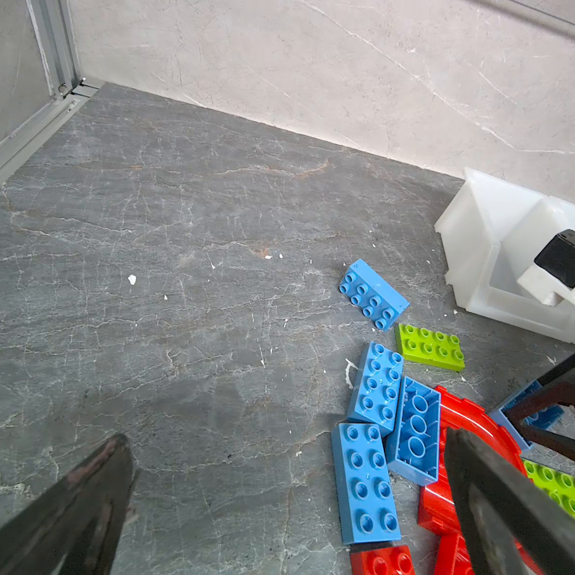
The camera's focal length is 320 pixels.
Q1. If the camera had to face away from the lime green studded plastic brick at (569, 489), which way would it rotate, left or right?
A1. left

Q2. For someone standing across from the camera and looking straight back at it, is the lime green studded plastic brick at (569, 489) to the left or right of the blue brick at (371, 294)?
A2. left

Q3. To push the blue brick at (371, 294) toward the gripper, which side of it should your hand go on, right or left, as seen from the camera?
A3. right

